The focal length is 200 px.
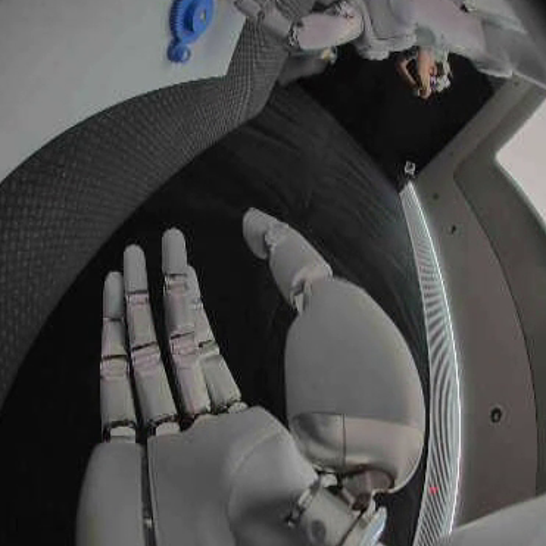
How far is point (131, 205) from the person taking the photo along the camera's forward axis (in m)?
0.251

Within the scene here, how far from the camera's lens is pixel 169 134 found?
0.823 feet

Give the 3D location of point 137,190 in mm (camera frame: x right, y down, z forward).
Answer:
(-202, -106, 247)

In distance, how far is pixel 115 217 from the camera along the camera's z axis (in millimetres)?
223

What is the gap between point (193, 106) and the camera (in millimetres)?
265

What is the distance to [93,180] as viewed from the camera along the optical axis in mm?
150

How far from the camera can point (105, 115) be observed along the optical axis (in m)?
0.123

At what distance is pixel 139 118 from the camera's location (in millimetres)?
170

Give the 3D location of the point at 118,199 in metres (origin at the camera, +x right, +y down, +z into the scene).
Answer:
(-0.207, -0.086, 0.211)

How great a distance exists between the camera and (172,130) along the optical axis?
0.821ft

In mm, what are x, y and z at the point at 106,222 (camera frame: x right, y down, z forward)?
(-224, -61, 206)

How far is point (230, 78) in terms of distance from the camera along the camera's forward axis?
1.027ft
